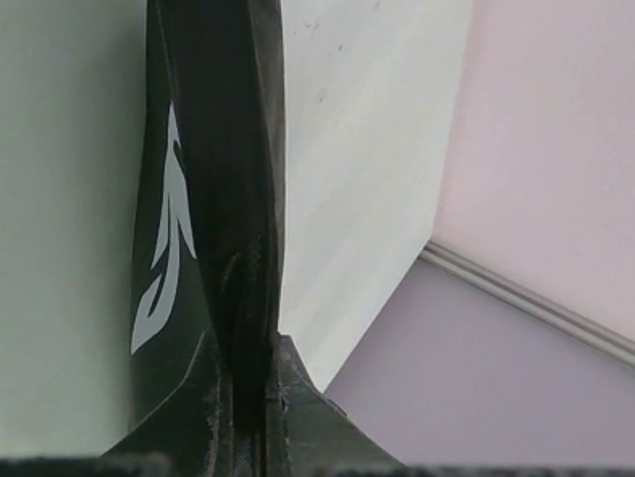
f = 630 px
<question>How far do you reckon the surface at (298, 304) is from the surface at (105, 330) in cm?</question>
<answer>Roughly 29.6 cm in a straight line.</answer>
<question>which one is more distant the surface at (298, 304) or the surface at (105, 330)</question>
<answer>My answer is the surface at (298, 304).</answer>
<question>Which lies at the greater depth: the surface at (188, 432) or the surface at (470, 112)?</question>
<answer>The surface at (470, 112) is the farther one.</answer>
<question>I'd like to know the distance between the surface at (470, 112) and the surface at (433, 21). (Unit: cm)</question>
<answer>Around 23.1 cm, point to point.</answer>
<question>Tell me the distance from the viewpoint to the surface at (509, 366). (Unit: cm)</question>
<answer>Roughly 99.7 cm.</answer>
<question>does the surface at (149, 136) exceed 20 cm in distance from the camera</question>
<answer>Yep.</answer>
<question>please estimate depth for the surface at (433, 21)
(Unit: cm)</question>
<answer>About 59.7 cm from the camera.</answer>
